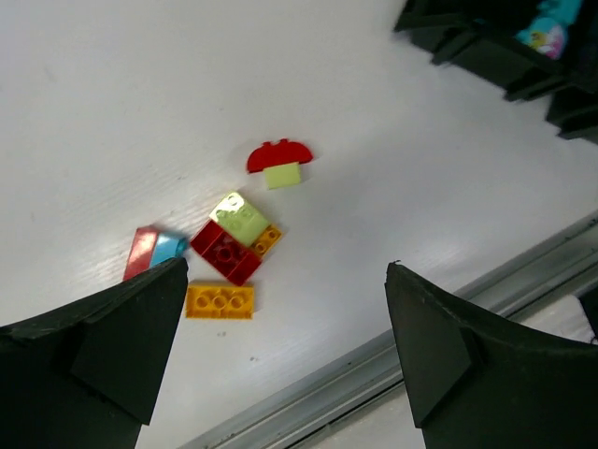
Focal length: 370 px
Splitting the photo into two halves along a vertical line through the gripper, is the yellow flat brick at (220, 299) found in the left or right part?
left
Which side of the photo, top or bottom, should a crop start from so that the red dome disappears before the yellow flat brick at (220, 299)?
top
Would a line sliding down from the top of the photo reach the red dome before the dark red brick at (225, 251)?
yes
